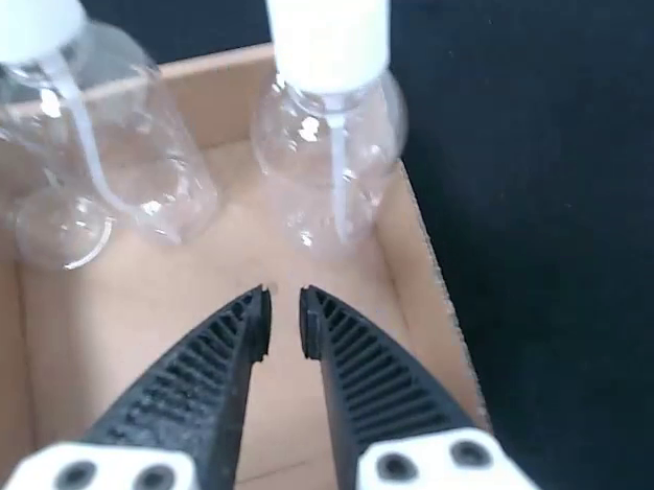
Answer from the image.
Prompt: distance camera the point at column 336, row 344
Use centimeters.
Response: 11

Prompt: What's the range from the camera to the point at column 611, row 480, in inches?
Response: 7

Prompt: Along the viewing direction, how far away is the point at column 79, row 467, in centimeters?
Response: 7

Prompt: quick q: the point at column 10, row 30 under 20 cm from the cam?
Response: Yes

